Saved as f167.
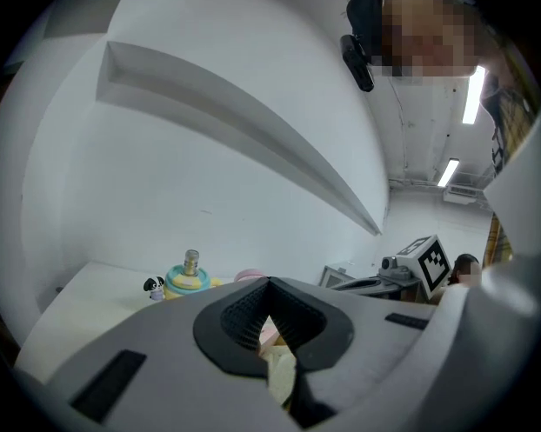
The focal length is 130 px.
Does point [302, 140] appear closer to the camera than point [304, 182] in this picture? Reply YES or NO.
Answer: YES.
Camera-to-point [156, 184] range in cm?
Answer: 36.3
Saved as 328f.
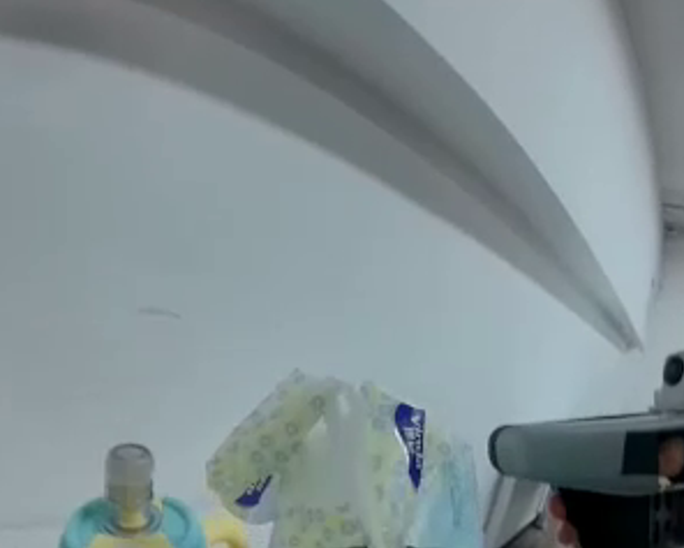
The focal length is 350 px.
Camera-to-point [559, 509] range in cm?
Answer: 13.4
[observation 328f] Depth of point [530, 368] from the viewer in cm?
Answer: 117.8
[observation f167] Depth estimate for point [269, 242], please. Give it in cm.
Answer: 71.6
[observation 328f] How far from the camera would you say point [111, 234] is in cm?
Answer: 39.6
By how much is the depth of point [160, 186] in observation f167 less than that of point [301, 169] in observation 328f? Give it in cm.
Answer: 18.1
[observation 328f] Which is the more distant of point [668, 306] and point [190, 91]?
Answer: point [668, 306]
